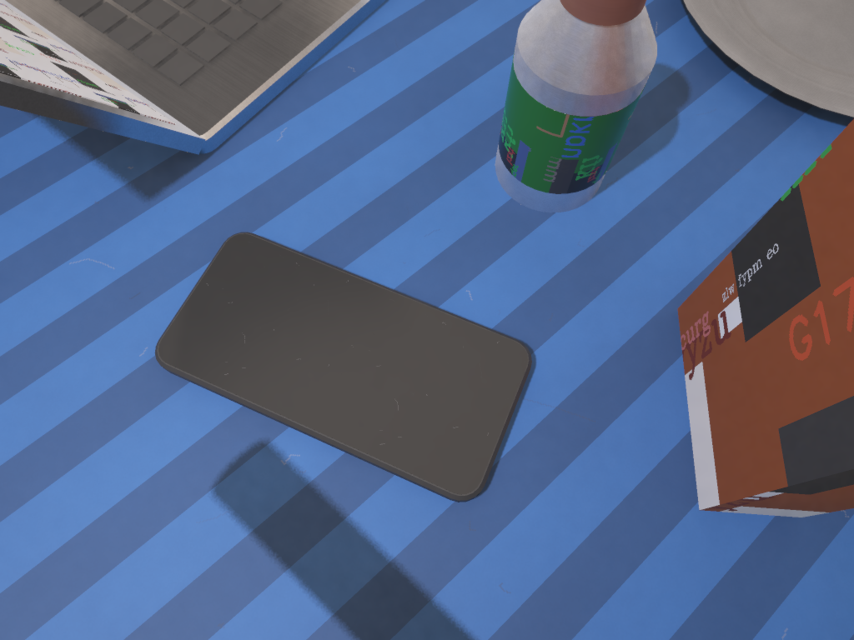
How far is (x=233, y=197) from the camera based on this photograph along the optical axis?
28.6 cm

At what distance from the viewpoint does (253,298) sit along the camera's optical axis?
10.07 inches

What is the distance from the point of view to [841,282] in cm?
15.7

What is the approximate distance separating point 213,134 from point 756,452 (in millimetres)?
262

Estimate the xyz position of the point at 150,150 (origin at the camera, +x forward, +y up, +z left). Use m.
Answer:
(0.297, 0.083, 0.135)

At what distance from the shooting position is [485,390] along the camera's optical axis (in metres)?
0.240

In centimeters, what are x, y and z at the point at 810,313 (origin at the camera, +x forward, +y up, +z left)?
(16.9, 0.2, -10.7)

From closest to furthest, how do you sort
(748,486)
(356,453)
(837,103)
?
1. (748,486)
2. (356,453)
3. (837,103)

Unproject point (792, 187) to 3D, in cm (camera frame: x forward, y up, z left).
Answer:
(18.2, 4.0, -11.0)

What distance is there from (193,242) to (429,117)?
13.0 cm

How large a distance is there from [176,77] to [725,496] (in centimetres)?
30.4

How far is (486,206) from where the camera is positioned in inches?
11.23

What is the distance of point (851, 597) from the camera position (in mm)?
219

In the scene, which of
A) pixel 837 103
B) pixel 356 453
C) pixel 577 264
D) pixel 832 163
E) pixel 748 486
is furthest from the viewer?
pixel 837 103

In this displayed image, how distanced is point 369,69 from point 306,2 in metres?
0.050

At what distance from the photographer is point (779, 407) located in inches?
7.13

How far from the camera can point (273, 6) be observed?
1.046 ft

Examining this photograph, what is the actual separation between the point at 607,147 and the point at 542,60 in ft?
0.167

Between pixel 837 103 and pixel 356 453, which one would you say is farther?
pixel 837 103

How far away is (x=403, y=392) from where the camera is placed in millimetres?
240

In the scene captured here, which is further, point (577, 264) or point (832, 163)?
point (577, 264)

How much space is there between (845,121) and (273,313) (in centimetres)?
29.9
